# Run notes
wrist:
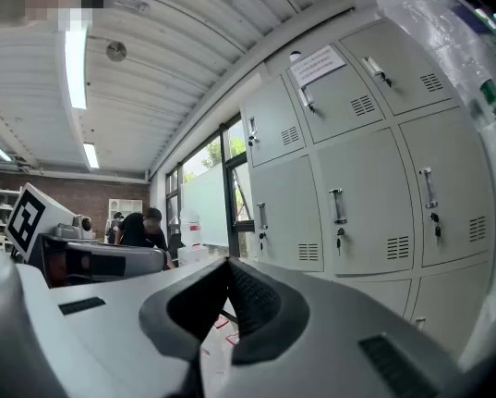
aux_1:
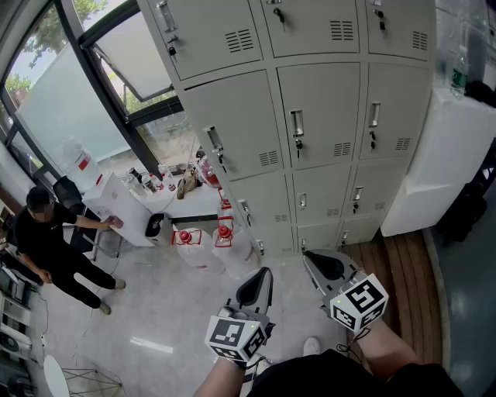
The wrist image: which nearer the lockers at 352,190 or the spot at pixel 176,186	The lockers at 352,190.
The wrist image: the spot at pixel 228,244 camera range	1.72 metres.
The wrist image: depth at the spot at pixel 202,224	2.28 metres.
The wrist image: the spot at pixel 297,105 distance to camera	0.50 metres.
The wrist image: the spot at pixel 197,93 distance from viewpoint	1.58 metres.
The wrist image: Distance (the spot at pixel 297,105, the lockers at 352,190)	0.40 metres.
